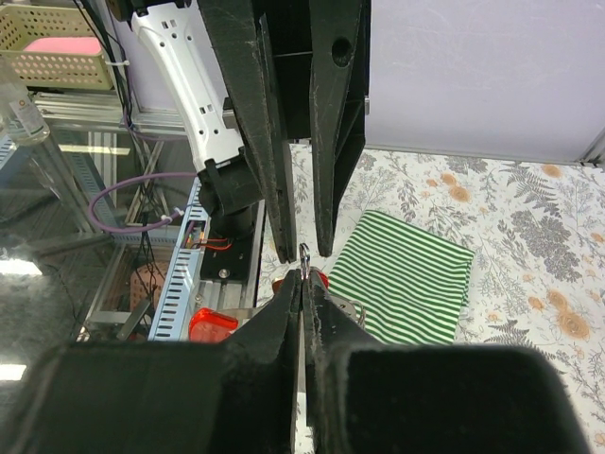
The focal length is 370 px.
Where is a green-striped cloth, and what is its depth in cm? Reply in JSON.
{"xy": [406, 273], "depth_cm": 55.9}
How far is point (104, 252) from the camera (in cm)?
55.7
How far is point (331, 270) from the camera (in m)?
0.56
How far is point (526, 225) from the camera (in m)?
0.66
